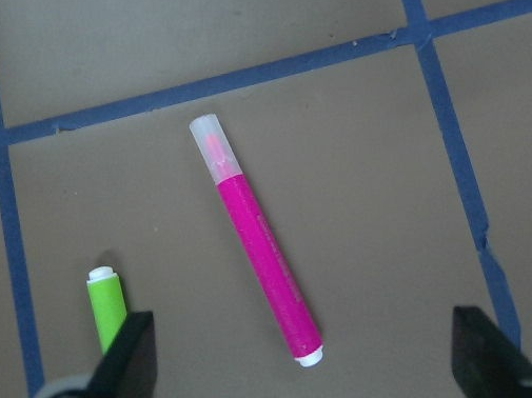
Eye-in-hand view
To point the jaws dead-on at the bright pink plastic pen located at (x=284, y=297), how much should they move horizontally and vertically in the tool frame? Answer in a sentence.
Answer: The sideways and vertical offset from the gripper's axis to the bright pink plastic pen located at (x=284, y=297) is 0.2 centimetres to the left and 2.5 centimetres down.
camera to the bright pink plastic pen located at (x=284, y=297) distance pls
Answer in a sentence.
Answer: The camera sees the bright pink plastic pen located at (x=284, y=297) at a depth of 23.8 centimetres.
